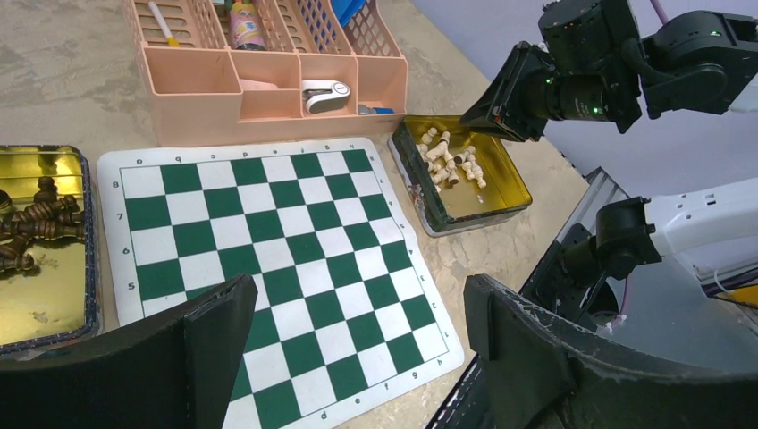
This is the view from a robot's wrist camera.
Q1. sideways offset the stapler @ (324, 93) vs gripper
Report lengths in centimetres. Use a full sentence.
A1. In the left-right direction, the stapler @ (324, 93) is displaced from the claw by 7.1 centimetres to the left.

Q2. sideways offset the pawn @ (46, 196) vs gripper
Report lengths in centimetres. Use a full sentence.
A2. In the left-right direction, the pawn @ (46, 196) is displaced from the claw by 30.0 centimetres to the left.

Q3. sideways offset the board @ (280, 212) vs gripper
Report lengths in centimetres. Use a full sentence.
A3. In the left-right direction, the board @ (280, 212) is displaced from the claw by 11.5 centimetres to the left.

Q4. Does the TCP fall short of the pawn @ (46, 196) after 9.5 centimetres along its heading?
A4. yes

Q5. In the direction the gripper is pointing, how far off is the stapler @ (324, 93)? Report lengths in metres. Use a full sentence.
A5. The fingertips would draw level with the stapler @ (324, 93) after a forward move of 0.381 metres.

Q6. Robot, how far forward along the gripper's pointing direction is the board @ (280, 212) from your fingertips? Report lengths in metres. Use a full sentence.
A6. The gripper's remaining advance to be level with the board @ (280, 212) is 0.228 metres.

